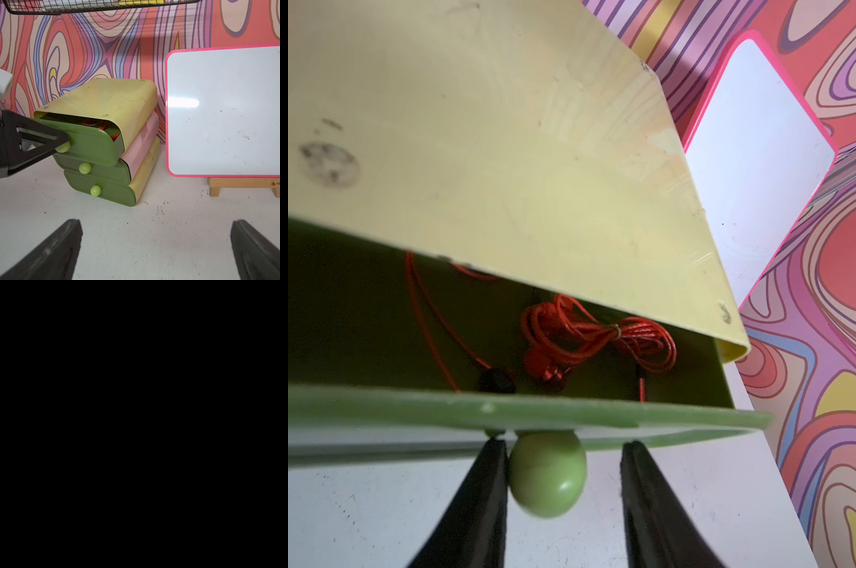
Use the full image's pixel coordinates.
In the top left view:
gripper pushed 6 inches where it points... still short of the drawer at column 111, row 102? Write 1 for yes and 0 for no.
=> 1
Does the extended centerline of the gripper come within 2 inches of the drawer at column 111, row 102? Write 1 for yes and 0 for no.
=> 0
